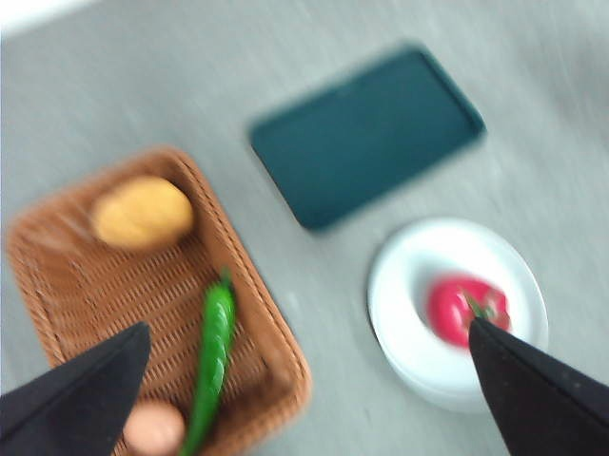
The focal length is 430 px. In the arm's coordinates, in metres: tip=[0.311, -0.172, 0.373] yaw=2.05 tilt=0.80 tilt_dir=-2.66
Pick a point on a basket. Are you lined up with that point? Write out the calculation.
Basket: at (88, 290)
Where the gripper would land if lowered vertically: (314, 403)
Gap right in the picture ≈ -0.241 m
Gap up in the picture ≈ 0.112 m
Picture right, in the arm's axes = (cos(yaw), sin(yaw)) = (cos(2.05), sin(2.05)) = (-0.461, 0.887)
Picture up, in the arm's axes = (-sin(yaw), cos(yaw)) = (-0.887, -0.461)
Move = gap right × picture right + gap up × picture up = -0.241 × (-0.461, 0.887) + 0.112 × (-0.887, -0.461) = (0.012, -0.265) m
New position = tip + move = (0.311, -0.172) + (0.012, -0.265) = (0.323, -0.437) m
Distance to move = √(0.012² + (-0.265)²) = 0.265 m
Lined up (within 0.02 m)? 0.265 ≥ 0.02, so no
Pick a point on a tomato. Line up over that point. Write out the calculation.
Tomato: at (461, 298)
Where the gripper would land if lowered vertically: (314, 403)
Gap right in the picture ≈ 0.152 m
Gap up in the picture ≈ 0.098 m
Picture right, in the arm's axes = (cos(yaw), sin(yaw)) = (cos(2.05), sin(2.05)) = (-0.461, 0.887)
Picture up, in the arm's axes = (-sin(yaw), cos(yaw)) = (-0.887, -0.461)
Move = gap right × picture right + gap up × picture up = 0.152 × (-0.461, 0.887) + 0.098 × (-0.887, -0.461) = (-0.157, 0.090) m
New position = tip + move = (0.311, -0.172) + (-0.157, 0.090) = (0.154, -0.082) m
Distance to move = √((-0.157)² + 0.090²) = 0.181 m
Already lined up (within 0.02 m)? 0.181 ≥ 0.02, so no
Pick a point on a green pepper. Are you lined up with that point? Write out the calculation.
Green pepper: at (219, 323)
Where the gripper would land if lowered vertically: (314, 403)
Gap right in the picture ≈ -0.092 m
Gap up in the picture ≈ 0.069 m
Picture right, in the arm's axes = (cos(yaw), sin(yaw)) = (cos(2.05), sin(2.05)) = (-0.461, 0.887)
Picture up, in the arm's axes = (-sin(yaw), cos(yaw)) = (-0.887, -0.461)
Move = gap right × picture right + gap up × picture up = -0.092 × (-0.461, 0.887) + 0.069 × (-0.887, -0.461) = (-0.019, -0.113) m
New position = tip + move = (0.311, -0.172) + (-0.019, -0.113) = (0.292, -0.285) m
Distance to move = √((-0.019)² + (-0.113)²) = 0.115 m
Lined up (within 0.02 m)? 0.115 ≥ 0.02, so no
